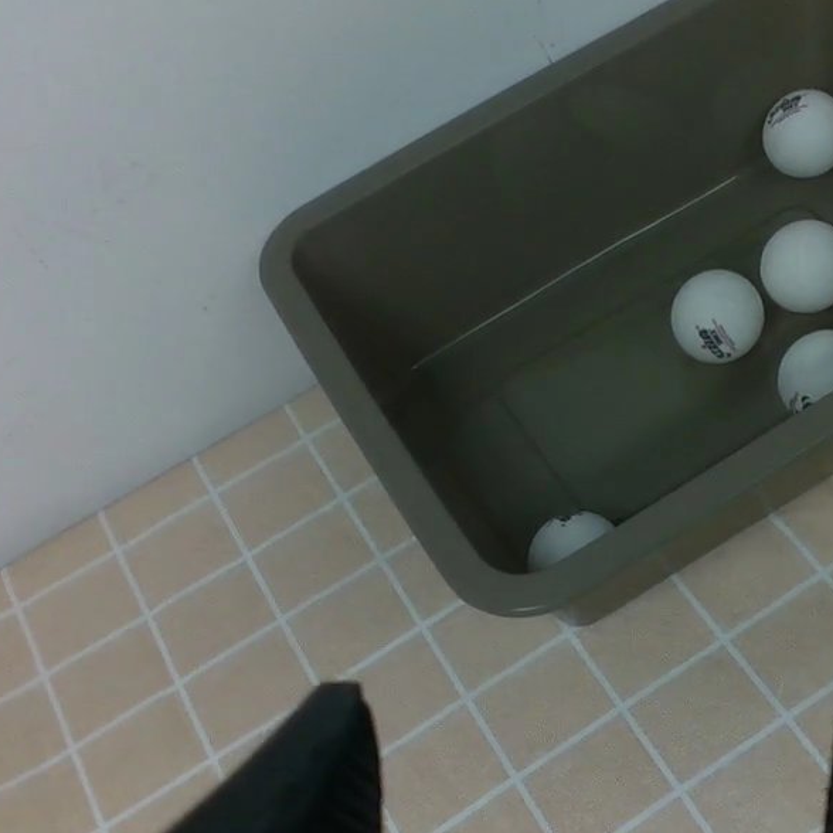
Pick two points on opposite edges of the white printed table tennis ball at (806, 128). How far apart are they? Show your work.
Real size ≈ 4.0 cm
Edge pixels: (806, 89), (806, 177)
Size in the image = 177 - 89 = 88 px
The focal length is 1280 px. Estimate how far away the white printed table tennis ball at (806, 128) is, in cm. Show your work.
Distance from the camera = focal length · real size / size in the image = 1280 · 4.0 / 88 = 58.2 cm
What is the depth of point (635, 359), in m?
0.576
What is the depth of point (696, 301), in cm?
54.2
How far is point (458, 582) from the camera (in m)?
0.428
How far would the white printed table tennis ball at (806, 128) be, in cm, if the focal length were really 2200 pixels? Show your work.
Distance from the camera = focal length · real size / size in the image = 2200 · 4.0 / 88 = 100.0 cm
